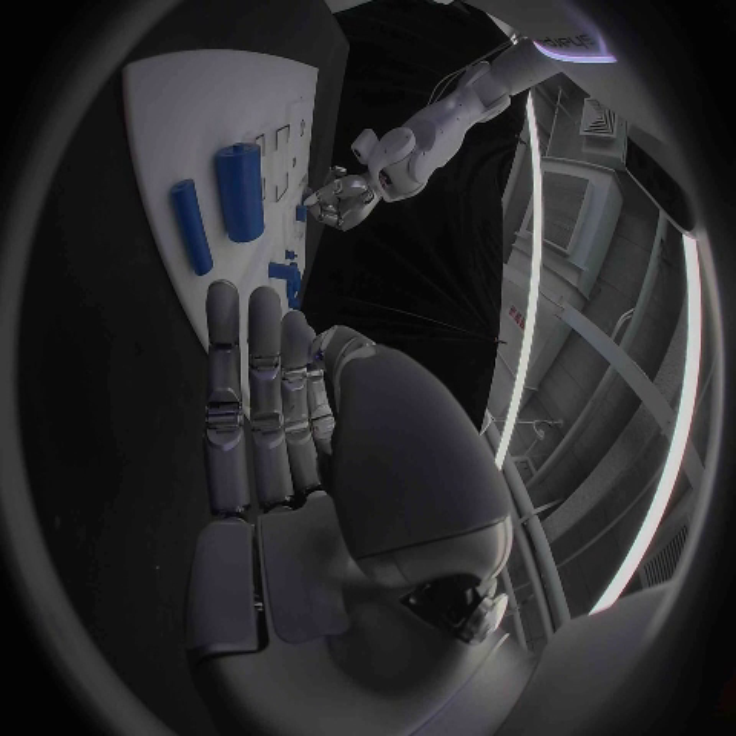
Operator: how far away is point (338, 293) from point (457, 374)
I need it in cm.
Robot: 75.7 cm.
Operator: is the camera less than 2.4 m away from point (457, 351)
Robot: Yes.
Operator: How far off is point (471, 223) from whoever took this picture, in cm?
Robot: 103.7 cm.
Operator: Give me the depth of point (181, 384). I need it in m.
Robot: 0.119 m.
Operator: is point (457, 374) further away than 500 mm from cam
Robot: Yes.
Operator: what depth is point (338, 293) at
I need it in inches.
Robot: 37.7 in.
